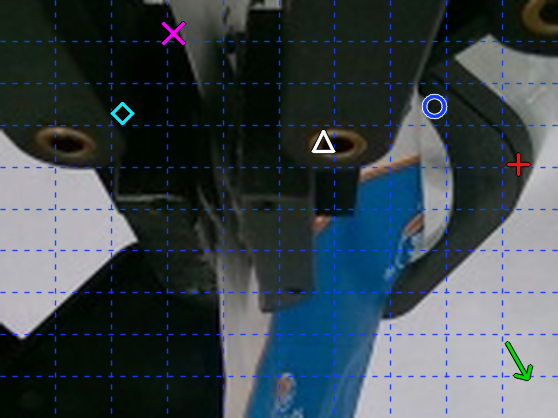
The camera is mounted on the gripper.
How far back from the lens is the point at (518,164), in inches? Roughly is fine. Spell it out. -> Six inches.
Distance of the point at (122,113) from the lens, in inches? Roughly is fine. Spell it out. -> Three inches.
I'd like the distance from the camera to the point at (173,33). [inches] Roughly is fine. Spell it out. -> Three inches.
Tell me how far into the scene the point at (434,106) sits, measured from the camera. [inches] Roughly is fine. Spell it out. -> Six inches.
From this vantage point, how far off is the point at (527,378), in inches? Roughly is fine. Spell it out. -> Eleven inches.
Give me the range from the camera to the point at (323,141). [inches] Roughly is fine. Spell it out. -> Three inches.
